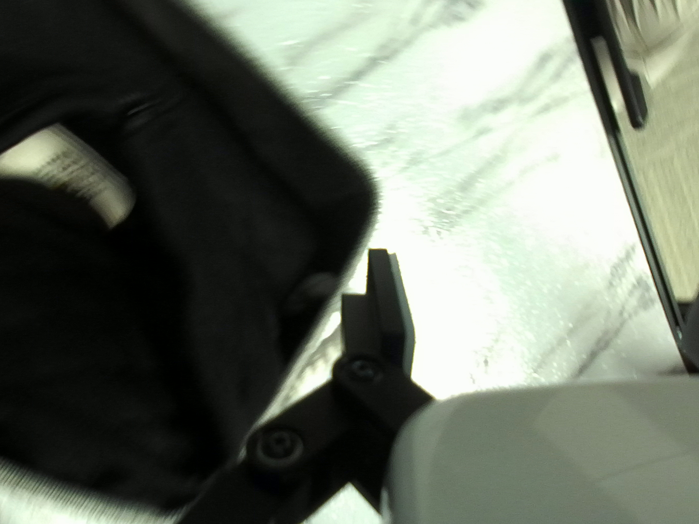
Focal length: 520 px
* **point (328, 115) observed depth (centimeters):** 39
* **point (404, 417) observed depth (centimeters):** 9
* **point (387, 385) observed depth (centimeters):** 10
* **point (403, 64) observed depth (centimeters):** 42
* **point (322, 95) observed depth (centimeters):** 39
